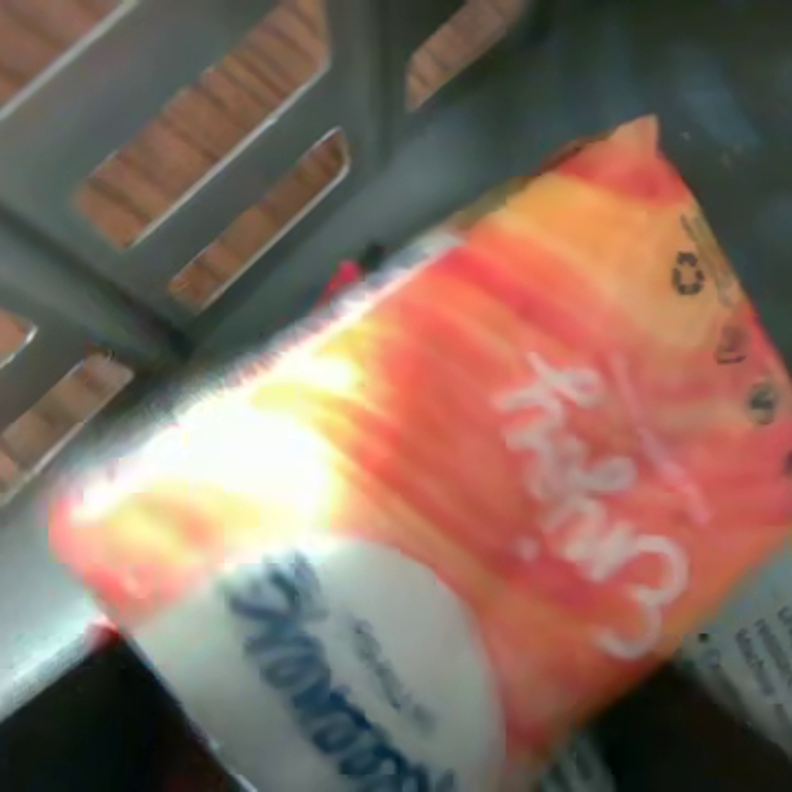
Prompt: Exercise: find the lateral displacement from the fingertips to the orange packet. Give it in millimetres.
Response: 10mm right.

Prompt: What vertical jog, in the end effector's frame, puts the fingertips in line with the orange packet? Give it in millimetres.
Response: 39mm up.

